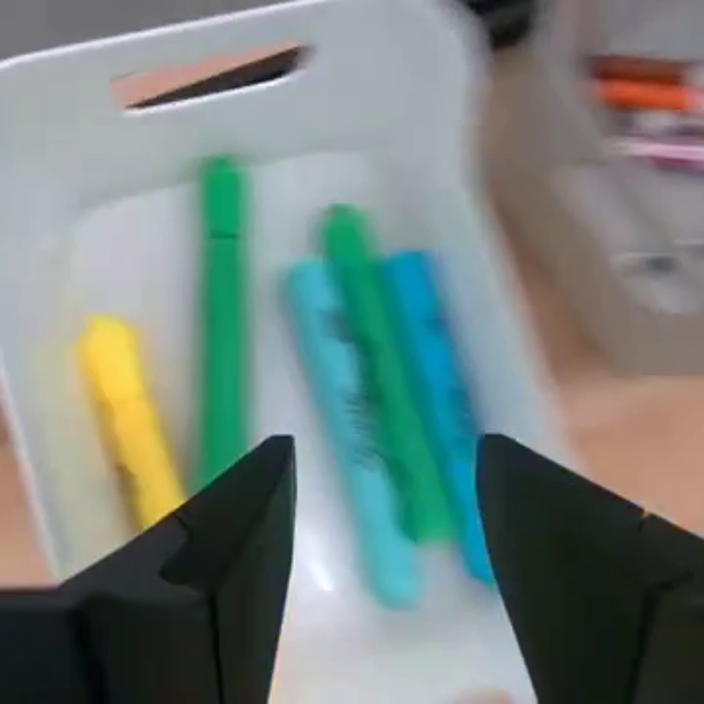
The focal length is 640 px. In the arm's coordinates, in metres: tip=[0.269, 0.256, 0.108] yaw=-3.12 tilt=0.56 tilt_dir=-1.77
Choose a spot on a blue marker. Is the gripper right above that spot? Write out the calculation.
Blue marker: pixel (313, 302)
Spot straight below the gripper: (319, 475)
Offset right in the image: about -0.004 m
Offset up in the image: about 0.057 m
Image right, in the arm's axes = (cos(yaw), sin(yaw)) = (cos(-3.12), sin(-3.12)) = (-1.000, -0.022)
Image up, in the arm's axes = (-sin(yaw), cos(yaw)) = (0.022, -1.000)
Move = offset right * image right + offset up * image up = -0.004 * (-1.000, -0.022) + 0.057 * (0.022, -1.000) = (0.005, -0.057) m
Target = tip + move = (0.269, 0.256) + (0.005, -0.057) = (0.274, 0.199) m
Distance to move = sqrt(0.005^2 + (-0.057)^2) = 0.057 m
Lined up (within 0.02 m)? 0.057 >= 0.02, so no
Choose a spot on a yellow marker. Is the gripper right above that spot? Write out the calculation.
Yellow marker: pixel (108, 341)
Spot straight below the gripper: (319, 475)
Offset right in the image: about -0.070 m
Offset up in the image: about 0.043 m
Image right, in the arm's axes = (cos(yaw), sin(yaw)) = (cos(-3.12), sin(-3.12)) = (-1.000, -0.022)
Image up, in the arm's axes = (-sin(yaw), cos(yaw)) = (0.022, -1.000)
Move = offset right * image right + offset up * image up = -0.070 * (-1.000, -0.022) + 0.043 * (0.022, -1.000) = (0.071, -0.041) m
Target = tip + move = (0.269, 0.256) + (0.071, -0.041) = (0.340, 0.215) m
Distance to move = sqrt(0.071^2 + (-0.041)^2) = 0.082 m
Lined up (within 0.02 m)? 0.082 >= 0.02, so no
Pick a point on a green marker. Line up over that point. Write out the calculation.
Green marker: pixel (343, 227)
Spot straight below the gripper: (319, 475)
Offset right in the image: about 0.006 m
Offset up in the image: about 0.084 m
Image right, in the arm's axes = (cos(yaw), sin(yaw)) = (cos(-3.12), sin(-3.12)) = (-1.000, -0.022)
Image up, in the arm's axes = (-sin(yaw), cos(yaw)) = (0.022, -1.000)
Move = offset right * image right + offset up * image up = 0.006 * (-1.000, -0.022) + 0.084 * (0.022, -1.000) = (-0.004, -0.084) m
Target = tip + move = (0.269, 0.256) + (-0.004, -0.084) = (0.265, 0.172) m
Distance to move = sqrt((-0.004)^2 + (-0.084)^2) = 0.084 m
Lined up before the move (within 0.02 m)? 0.084 >= 0.02, so no
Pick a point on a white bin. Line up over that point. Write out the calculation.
White bin: pixel (69, 169)
Spot straight below the gripper: (319, 475)
Offset right in the image: about -0.078 m
Offset up in the image: about 0.088 m
Image right, in the arm's axes = (cos(yaw), sin(yaw)) = (cos(-3.12), sin(-3.12)) = (-1.000, -0.022)
Image up, in the arm's axes = (-sin(yaw), cos(yaw)) = (0.022, -1.000)
Move = offset right * image right + offset up * image up = -0.078 * (-1.000, -0.022) + 0.088 * (0.022, -1.000) = (0.080, -0.086) m
Target = tip + move = (0.269, 0.256) + (0.080, -0.086) = (0.349, 0.170) m
Distance to move = sqrt(0.080^2 + (-0.086)^2) = 0.117 m
Lined up before the move (within 0.02 m)? 0.117 >= 0.02, so no
